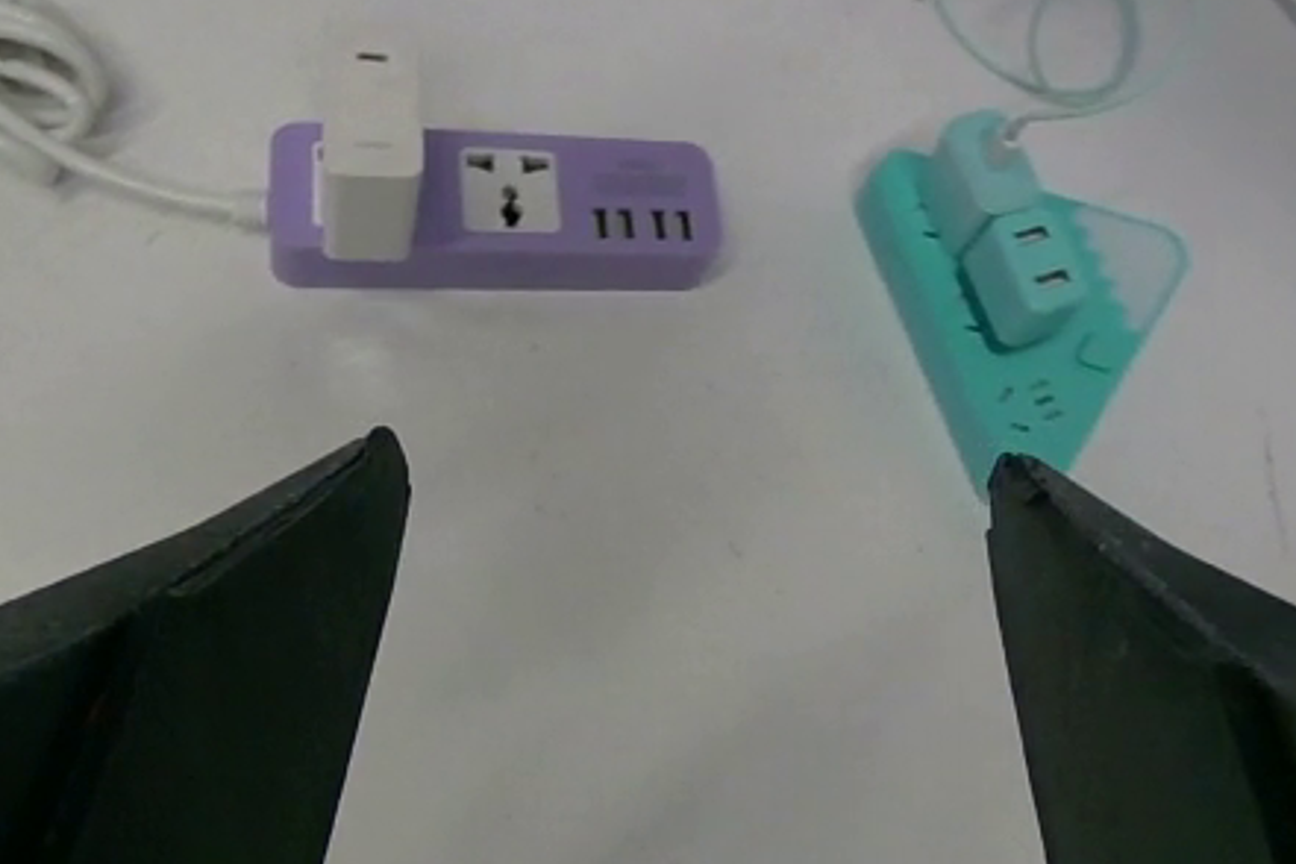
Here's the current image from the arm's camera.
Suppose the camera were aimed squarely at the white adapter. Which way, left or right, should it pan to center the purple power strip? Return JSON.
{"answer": "right"}
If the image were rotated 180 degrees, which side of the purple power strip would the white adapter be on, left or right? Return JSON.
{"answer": "right"}
